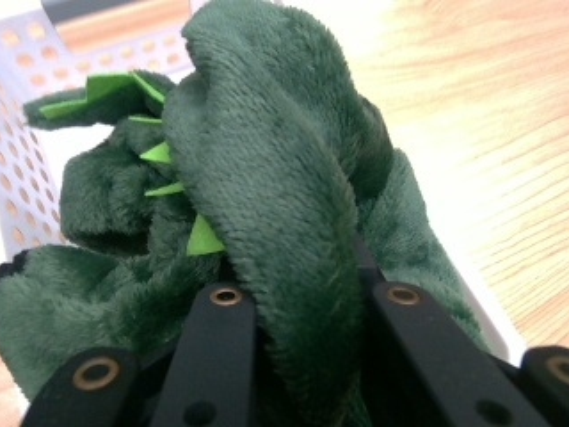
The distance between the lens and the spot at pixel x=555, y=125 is 292 millimeters.
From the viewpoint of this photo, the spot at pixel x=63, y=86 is 232 millimeters away.
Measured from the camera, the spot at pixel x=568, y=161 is 281 millimeters away.
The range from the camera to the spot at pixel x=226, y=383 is 53 millimeters.
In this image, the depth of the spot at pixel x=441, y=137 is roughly 277 millimeters.
